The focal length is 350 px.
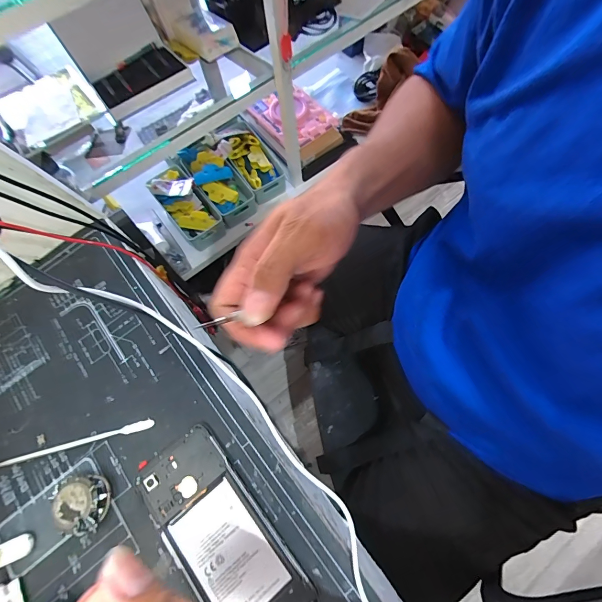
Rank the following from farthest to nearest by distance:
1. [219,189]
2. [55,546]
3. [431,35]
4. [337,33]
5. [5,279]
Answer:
[431,35] → [219,189] → [337,33] → [5,279] → [55,546]

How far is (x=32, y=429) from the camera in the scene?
0.31m

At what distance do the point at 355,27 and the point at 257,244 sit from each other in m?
0.78

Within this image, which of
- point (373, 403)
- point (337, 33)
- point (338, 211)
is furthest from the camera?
point (337, 33)

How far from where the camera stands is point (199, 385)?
1.046ft

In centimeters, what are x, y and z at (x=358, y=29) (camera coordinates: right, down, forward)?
(12.5, -59.1, 76.1)

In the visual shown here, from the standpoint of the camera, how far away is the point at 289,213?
219mm

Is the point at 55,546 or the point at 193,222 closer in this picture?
the point at 55,546

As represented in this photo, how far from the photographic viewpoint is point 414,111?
32.4cm

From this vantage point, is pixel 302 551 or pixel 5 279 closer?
pixel 302 551

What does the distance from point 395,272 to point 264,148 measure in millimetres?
685

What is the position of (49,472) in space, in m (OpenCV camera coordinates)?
(-0.215, 0.146, 0.300)

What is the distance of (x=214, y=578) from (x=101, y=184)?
2.099 ft

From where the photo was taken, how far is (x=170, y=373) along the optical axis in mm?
325

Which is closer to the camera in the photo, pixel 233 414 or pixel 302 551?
pixel 302 551

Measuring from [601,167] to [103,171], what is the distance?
0.75m

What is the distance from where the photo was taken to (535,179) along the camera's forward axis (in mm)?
204

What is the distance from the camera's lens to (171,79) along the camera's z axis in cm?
69.7

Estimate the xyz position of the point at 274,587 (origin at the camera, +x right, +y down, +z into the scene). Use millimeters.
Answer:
(-19, 207, 253)

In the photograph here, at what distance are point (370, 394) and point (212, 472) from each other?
0.35 metres

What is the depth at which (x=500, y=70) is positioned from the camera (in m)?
0.23

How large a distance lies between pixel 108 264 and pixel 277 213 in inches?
9.30

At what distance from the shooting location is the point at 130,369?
33.0cm
